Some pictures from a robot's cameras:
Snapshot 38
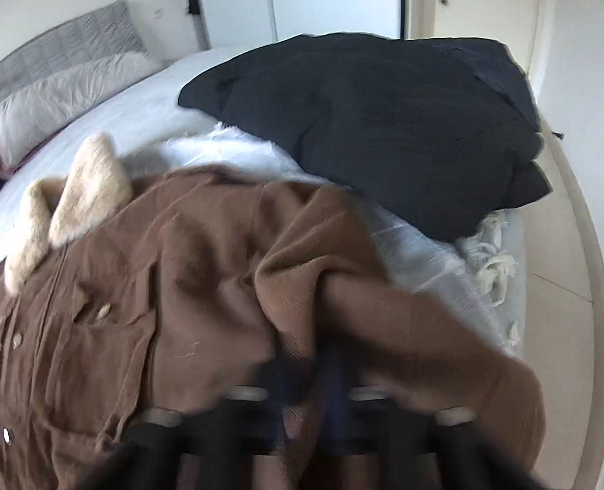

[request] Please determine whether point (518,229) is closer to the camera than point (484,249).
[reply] Nope
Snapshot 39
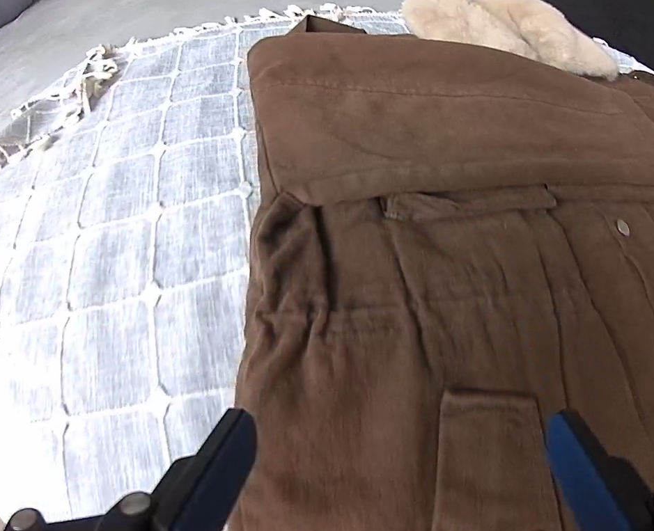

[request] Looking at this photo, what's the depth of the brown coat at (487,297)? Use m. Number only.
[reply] 0.235
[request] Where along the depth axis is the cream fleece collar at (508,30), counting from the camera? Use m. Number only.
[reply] 0.396
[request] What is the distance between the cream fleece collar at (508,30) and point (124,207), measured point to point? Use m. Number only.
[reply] 0.422
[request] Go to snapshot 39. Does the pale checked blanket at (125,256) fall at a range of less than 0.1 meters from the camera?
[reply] Nope
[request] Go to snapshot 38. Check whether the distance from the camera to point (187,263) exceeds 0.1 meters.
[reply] Yep
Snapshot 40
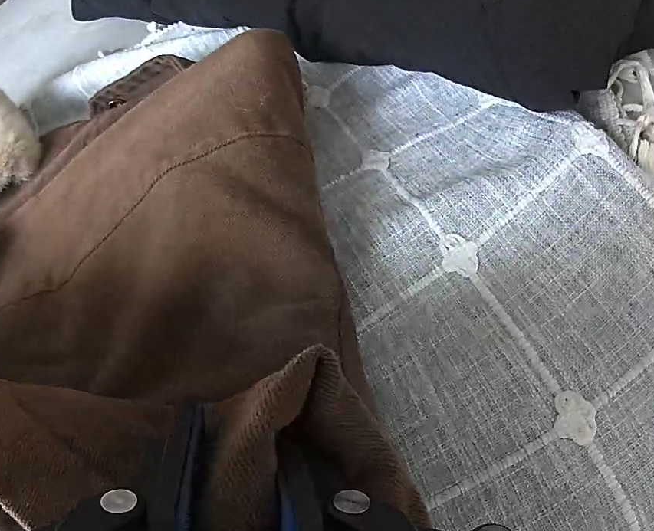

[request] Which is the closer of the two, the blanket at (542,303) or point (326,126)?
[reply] blanket at (542,303)
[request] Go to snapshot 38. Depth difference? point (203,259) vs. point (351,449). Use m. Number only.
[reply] 0.108
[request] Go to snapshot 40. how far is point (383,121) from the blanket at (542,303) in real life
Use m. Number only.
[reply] 0.122
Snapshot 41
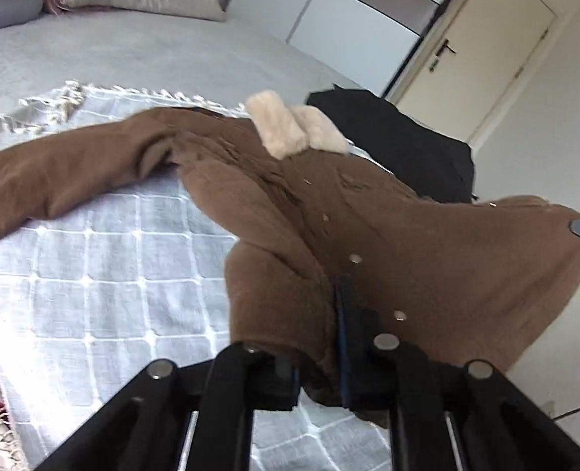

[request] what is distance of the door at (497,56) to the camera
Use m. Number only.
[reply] 1.903
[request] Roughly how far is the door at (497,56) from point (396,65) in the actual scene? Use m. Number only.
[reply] 1.054
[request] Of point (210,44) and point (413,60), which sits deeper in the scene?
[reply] point (413,60)
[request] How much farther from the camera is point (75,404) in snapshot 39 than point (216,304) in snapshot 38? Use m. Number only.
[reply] 0.076
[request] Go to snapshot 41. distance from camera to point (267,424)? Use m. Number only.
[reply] 0.230
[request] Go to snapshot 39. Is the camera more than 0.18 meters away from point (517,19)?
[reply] Yep
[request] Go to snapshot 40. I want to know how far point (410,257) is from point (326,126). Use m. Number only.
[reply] 0.095
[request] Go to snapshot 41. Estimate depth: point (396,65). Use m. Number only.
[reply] 1.929
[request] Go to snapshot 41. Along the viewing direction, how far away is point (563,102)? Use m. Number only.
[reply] 1.401
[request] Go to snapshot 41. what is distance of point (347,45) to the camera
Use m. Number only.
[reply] 1.968
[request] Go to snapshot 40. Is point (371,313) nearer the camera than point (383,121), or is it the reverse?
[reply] point (371,313)
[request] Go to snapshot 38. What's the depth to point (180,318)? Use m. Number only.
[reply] 0.143
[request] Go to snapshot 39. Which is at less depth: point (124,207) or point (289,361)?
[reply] point (289,361)
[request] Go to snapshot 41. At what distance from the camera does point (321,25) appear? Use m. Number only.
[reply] 1.936
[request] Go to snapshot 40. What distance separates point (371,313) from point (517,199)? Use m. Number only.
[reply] 0.074
